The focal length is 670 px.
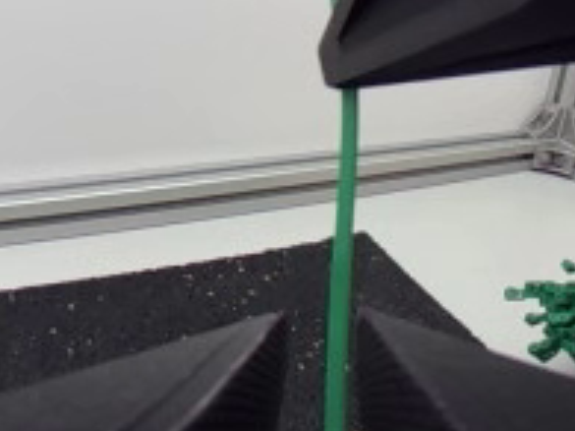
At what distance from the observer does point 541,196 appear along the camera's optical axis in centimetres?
74.5

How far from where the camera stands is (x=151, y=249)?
0.560 metres

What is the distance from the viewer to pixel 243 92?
628 mm

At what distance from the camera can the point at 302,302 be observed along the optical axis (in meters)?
0.497

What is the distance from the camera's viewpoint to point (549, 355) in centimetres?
39.4

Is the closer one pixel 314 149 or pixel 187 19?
pixel 187 19

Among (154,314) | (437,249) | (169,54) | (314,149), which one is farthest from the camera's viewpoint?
(314,149)

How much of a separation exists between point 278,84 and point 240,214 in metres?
0.132

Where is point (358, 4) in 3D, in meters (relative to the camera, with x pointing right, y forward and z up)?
(0.014, 0.125, 0.041)

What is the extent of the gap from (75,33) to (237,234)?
22.6cm

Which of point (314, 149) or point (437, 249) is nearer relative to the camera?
point (437, 249)

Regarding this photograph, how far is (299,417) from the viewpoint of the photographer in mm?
393

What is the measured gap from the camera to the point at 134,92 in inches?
22.73

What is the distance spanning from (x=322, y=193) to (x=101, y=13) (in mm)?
280

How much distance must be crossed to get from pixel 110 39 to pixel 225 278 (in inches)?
8.85

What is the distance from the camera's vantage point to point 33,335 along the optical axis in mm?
424

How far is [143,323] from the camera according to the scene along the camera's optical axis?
0.454 metres

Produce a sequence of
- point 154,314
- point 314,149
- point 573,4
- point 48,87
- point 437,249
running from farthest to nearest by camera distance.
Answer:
point 314,149 > point 437,249 > point 48,87 > point 154,314 > point 573,4

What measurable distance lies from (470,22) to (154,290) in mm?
426

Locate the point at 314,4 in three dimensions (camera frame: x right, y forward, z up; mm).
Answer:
(25, 616, 201)

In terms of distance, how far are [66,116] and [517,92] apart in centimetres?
54.2

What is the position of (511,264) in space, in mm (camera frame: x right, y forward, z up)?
(208, 600, -48)
